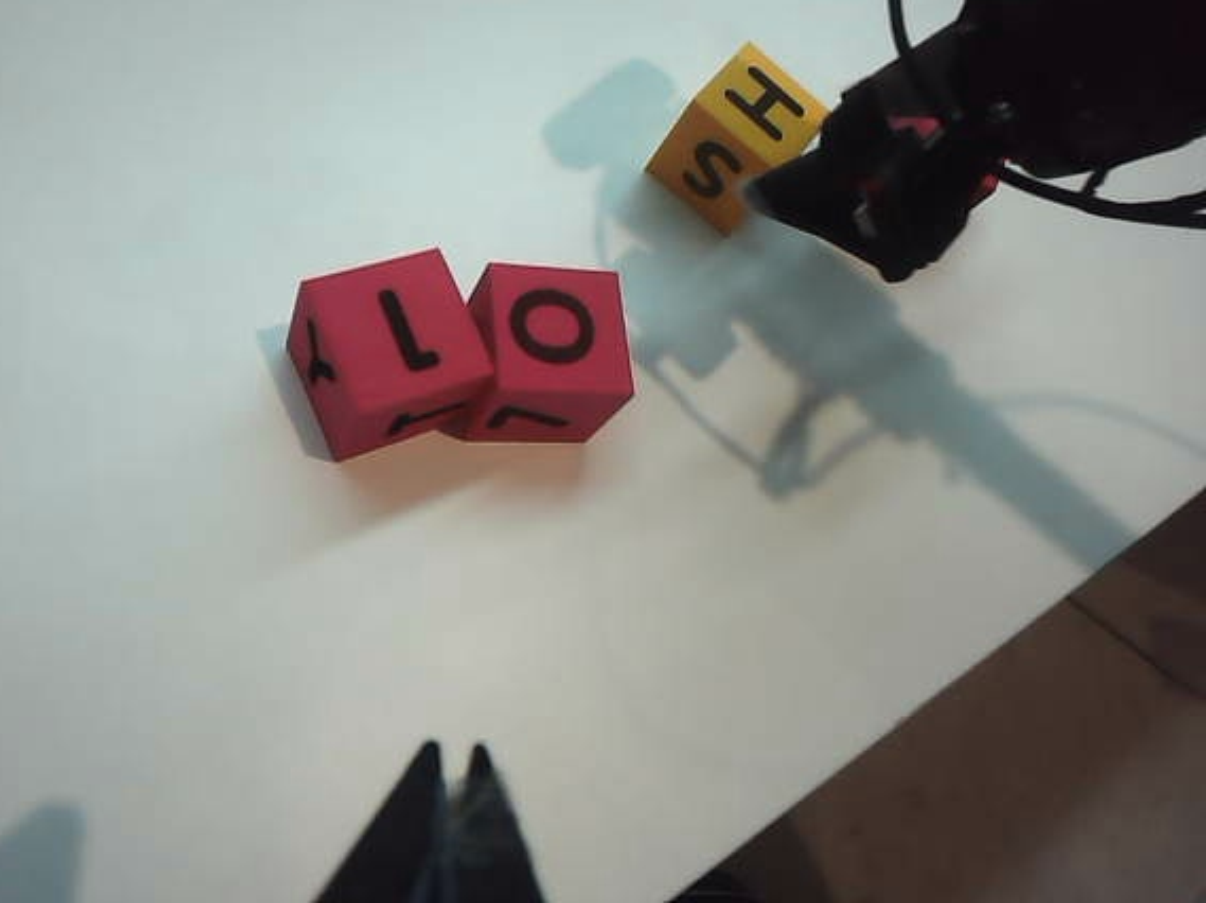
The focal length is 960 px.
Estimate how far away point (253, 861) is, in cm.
29.2
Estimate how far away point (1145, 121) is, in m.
0.29
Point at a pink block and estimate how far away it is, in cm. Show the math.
Location: (384, 340)
Edges: (303, 382), (467, 312)
Apparent span = √((467 - 303)² + (382 - 312)²) = 178 px
Physical span ≈ 6.4 cm
Distance = focal length · physical span / apparent span = 960 · 6.4 / 178 = 34.5 cm
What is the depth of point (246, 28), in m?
0.41
